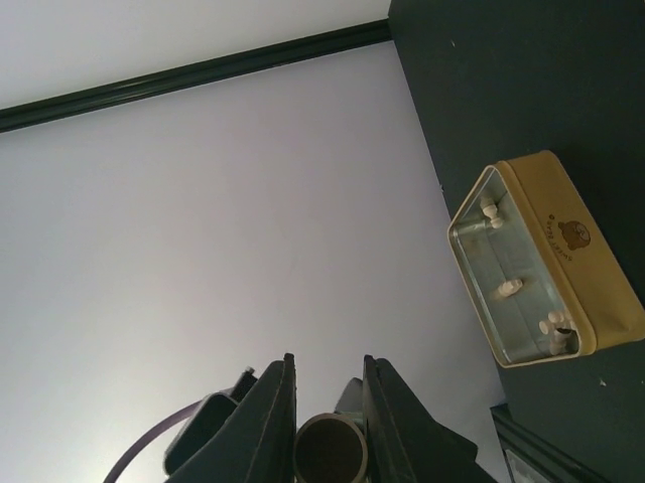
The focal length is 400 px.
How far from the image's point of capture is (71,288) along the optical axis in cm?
70.7

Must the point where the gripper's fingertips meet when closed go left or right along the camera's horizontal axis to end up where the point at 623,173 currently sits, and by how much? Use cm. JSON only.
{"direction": "right", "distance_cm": 22.3}

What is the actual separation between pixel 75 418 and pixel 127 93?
0.594 metres

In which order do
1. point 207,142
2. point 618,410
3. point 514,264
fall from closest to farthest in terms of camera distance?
1. point 618,410
2. point 514,264
3. point 207,142

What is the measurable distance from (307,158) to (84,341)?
0.521 meters

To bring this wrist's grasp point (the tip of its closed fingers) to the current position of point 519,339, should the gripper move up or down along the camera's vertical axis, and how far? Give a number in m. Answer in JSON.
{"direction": "down", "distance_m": 0.083}

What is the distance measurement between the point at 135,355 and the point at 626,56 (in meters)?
0.756

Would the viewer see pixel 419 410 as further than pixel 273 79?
No

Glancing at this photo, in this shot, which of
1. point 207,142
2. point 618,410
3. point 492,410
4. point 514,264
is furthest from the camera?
point 207,142

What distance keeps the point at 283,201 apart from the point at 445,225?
0.984 feet

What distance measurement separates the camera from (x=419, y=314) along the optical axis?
0.701 meters

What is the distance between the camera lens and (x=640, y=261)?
0.292 metres

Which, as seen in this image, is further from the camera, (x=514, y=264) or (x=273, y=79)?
(x=273, y=79)

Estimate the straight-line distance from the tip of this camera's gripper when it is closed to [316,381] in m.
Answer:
0.629

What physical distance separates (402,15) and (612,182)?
46.5cm

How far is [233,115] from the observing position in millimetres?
751

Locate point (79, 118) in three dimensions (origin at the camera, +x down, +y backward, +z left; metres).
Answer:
(-0.239, -0.749, 0.459)

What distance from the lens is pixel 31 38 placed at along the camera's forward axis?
1.951ft

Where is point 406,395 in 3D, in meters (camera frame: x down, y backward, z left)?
(0.027, -0.070, -0.016)

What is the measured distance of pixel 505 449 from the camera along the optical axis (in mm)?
648

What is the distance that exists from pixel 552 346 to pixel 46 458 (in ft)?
2.634

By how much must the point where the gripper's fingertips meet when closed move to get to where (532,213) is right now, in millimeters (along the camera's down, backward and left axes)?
(-58, -234, -177)

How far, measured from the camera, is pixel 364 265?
0.714m

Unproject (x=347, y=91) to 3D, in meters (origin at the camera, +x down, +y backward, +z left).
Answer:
(-0.292, -0.756, -0.055)

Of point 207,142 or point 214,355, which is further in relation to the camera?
point 207,142

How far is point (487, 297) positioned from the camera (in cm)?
48.6

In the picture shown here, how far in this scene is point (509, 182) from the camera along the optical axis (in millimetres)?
342
